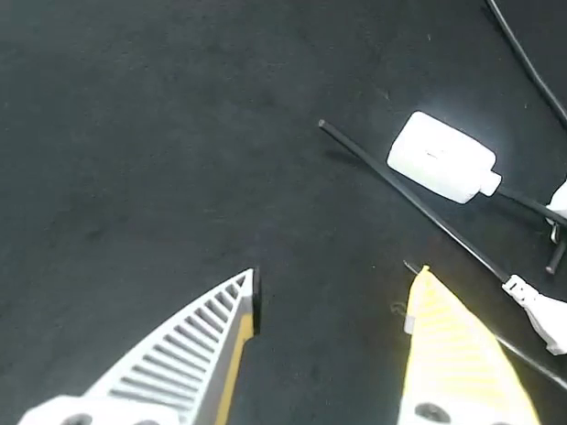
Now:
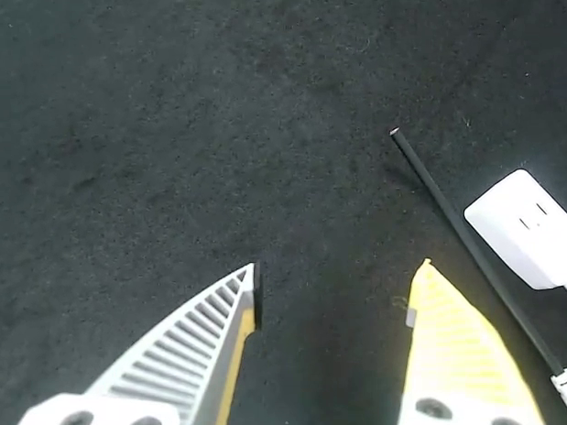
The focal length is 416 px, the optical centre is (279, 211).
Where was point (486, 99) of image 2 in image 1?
[400, 72]
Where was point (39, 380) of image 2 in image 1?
hidden
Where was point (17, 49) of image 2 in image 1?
[17, 146]
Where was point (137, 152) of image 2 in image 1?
[129, 199]
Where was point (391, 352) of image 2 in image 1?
[366, 299]
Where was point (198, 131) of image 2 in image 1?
[172, 169]
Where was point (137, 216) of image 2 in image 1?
[142, 249]
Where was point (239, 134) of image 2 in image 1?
[204, 161]
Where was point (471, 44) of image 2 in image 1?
[377, 30]
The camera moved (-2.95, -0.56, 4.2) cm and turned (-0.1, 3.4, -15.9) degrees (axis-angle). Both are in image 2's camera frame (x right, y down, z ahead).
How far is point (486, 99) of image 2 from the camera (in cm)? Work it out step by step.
Match in image 1: (400, 72)
Lens distortion: small
With the camera's turn undone = (400, 72) rotated by (0.1, -3.4, 15.9) degrees = (407, 108)
Parallax in x = 407 - 486 = -79 px
Pixels from centre = 407 - 279 = 128 px
Depth = (focal length × move right - pixels from centre × move ahead) / parallax = (416 × (-2.95) - 128 × 4.2) / (-79) = (-1227.2 - 537.6) / (-79) = -1764.8 / (-79) = 22.3 cm
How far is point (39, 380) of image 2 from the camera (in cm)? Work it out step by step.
Match in image 1: hidden, so can't triangulate
Depth by eye ≈ 16.4 cm
